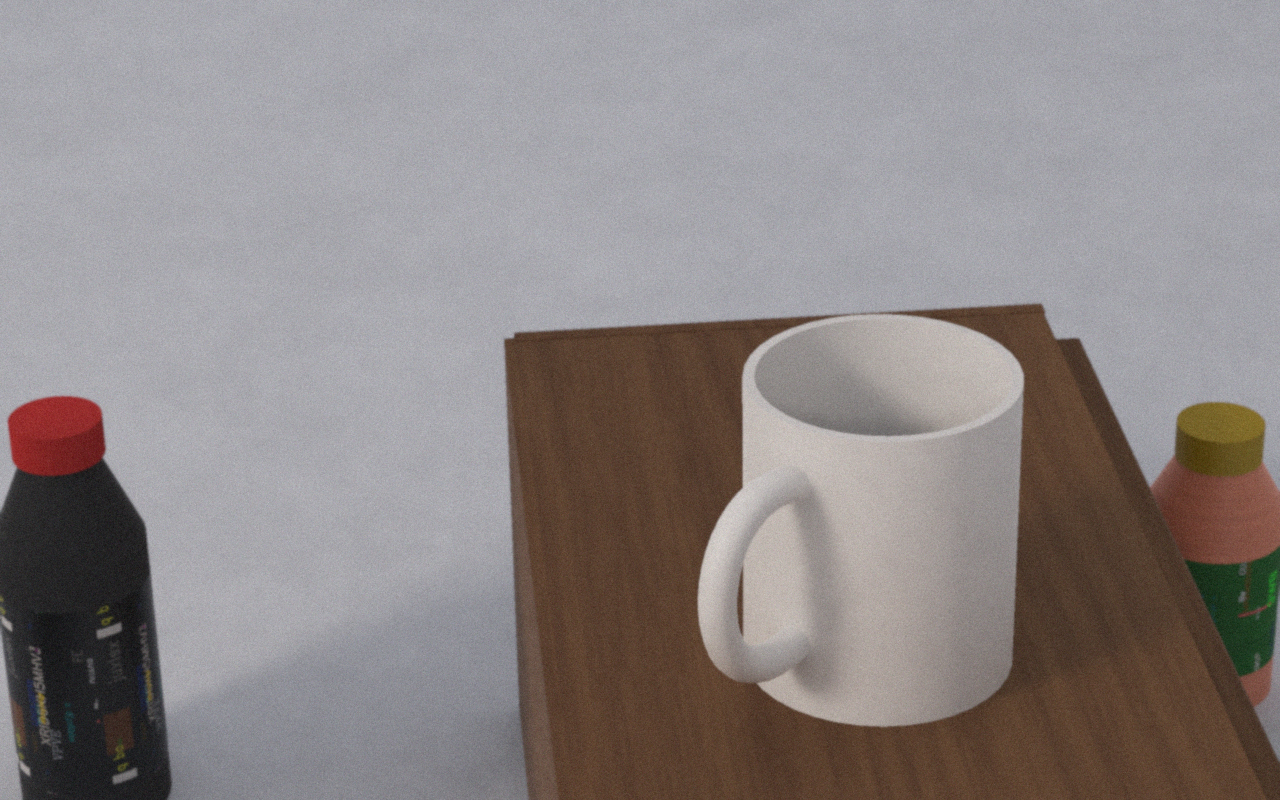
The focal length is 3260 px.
<question>depth from camera for the bottle at (78, 615)
Use inches. Roughly is fine.</question>
<answer>about 41 inches</answer>
<question>From where this photo was taken, how far away is the mug at (871, 522), in inches? Roughly is fine.</question>
<answer>about 33 inches</answer>
<question>Can you estimate how far the mug at (871, 522) is from the bottle at (78, 615), in inches? Roughly is fine.</question>
<answer>about 13 inches</answer>
<question>What's the camera's distance to pixel (634, 609), in inches? Roughly is fine.</question>
<answer>about 36 inches</answer>
<question>What's the z-distance of pixel (51, 764) from the camera, in inches? Roughly is fine.</question>
<answer>about 42 inches</answer>
<question>Along the viewing direction, how far away is pixel (466, 572), in inches? Roughly is fine.</question>
<answer>about 49 inches</answer>
